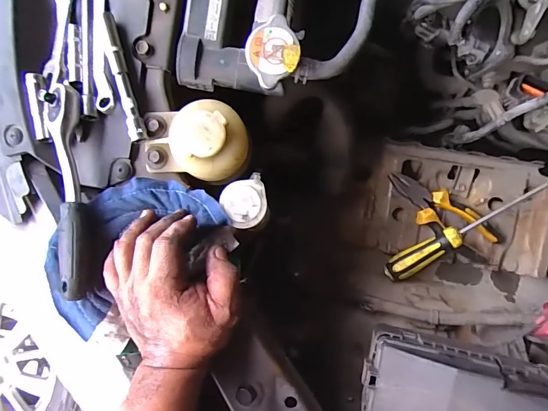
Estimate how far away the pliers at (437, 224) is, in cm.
53.2
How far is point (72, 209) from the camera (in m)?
0.337
